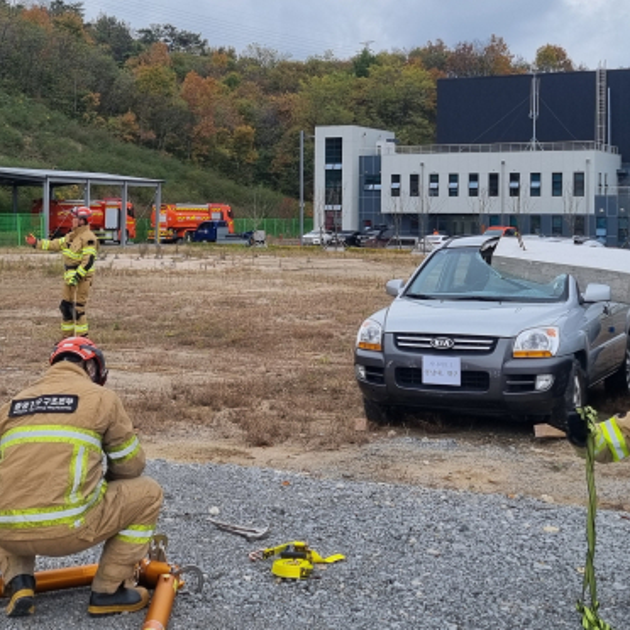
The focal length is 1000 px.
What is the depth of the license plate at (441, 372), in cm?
832.8
